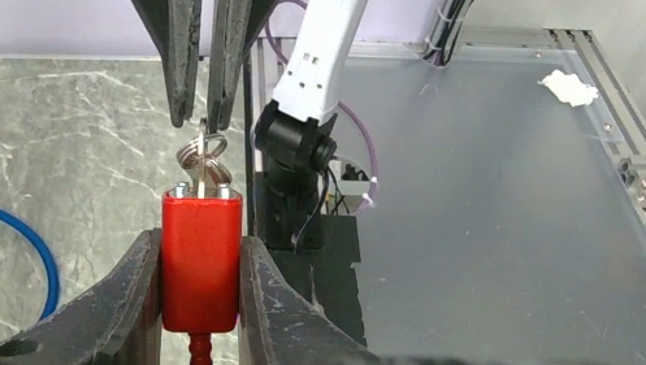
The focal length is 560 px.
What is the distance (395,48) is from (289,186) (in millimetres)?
363

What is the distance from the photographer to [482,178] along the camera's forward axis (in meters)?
0.799

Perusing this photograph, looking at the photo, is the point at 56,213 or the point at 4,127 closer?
the point at 56,213

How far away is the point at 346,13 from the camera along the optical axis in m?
0.547

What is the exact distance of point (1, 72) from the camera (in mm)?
782

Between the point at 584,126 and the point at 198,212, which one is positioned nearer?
the point at 198,212

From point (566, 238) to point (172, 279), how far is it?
0.725 meters

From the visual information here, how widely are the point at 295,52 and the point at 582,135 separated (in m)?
0.507

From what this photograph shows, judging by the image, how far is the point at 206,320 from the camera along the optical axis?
0.397 feet

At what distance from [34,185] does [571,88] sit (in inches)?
31.48

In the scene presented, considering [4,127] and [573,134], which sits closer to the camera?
[4,127]

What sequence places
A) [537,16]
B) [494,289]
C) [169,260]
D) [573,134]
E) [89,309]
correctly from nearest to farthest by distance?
[89,309]
[169,260]
[494,289]
[573,134]
[537,16]

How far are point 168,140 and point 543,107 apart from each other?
22.20 inches

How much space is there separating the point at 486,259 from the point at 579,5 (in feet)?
1.866

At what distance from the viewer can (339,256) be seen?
0.686 m

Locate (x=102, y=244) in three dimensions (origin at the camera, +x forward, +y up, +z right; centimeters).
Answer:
(64.2, -7.5, -26.5)

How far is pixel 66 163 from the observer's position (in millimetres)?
704

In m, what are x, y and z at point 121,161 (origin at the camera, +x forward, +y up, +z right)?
(0.718, 0.028, -0.269)

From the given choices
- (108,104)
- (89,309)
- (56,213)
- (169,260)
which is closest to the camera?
(89,309)

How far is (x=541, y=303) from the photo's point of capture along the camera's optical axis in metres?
0.697

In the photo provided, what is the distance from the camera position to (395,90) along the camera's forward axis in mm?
877

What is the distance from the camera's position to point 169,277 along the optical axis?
12.0 centimetres

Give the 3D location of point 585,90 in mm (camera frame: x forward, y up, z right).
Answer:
(928, 141, 394)
